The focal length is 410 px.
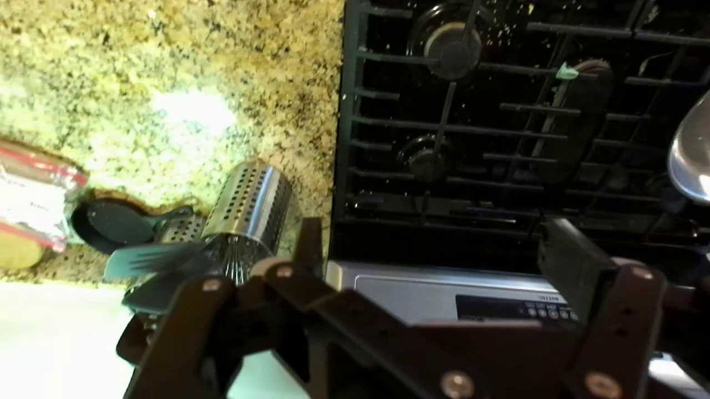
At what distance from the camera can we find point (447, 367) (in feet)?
0.238

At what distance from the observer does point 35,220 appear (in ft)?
2.364

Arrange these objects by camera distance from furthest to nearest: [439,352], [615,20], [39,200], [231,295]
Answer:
[39,200] > [615,20] > [231,295] > [439,352]

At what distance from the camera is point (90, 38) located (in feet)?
1.986

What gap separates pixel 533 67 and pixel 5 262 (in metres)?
1.041

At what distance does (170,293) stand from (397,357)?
1.758 ft

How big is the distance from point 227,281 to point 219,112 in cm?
61.8

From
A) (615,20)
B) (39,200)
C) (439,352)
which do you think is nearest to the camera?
(439,352)

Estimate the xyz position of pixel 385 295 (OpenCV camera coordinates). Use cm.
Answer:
(4.6, 16.0, 68.4)

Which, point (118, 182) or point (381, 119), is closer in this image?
point (381, 119)

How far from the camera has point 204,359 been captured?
0.273 feet

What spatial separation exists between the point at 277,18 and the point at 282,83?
9.7 cm

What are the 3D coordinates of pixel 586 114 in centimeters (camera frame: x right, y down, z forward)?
(35.8, -13.4, 63.6)

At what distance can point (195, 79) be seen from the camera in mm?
638

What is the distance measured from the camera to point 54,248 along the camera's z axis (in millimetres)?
744

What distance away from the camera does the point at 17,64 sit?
63.8cm

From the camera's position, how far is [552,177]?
2.345ft

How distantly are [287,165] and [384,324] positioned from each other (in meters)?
0.674

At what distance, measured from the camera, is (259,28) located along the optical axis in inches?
22.99

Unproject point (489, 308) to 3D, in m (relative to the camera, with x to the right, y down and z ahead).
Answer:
(0.218, 0.180, 0.675)

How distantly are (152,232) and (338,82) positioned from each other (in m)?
0.477

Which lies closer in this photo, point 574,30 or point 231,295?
point 231,295

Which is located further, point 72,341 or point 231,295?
point 72,341
